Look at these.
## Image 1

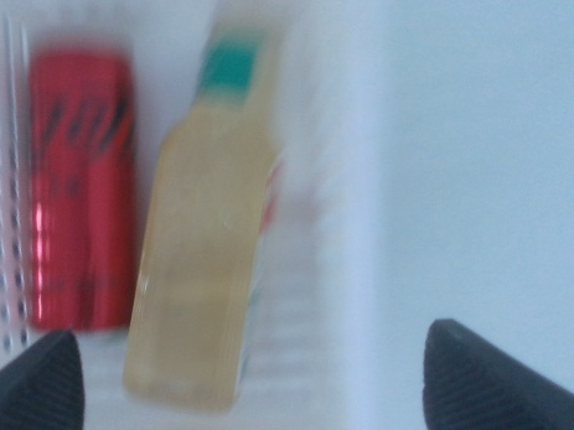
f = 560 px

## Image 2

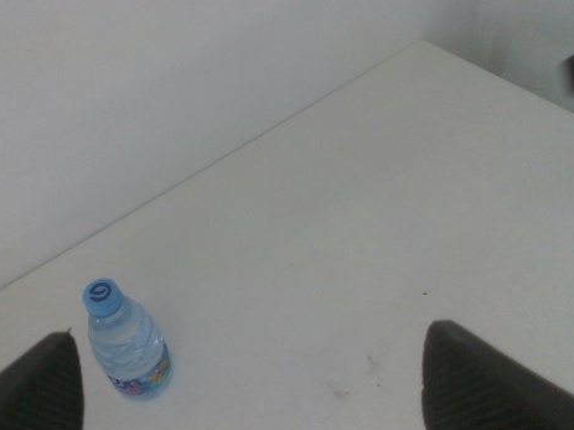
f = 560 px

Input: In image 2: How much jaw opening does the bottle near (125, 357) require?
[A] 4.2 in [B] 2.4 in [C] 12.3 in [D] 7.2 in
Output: B
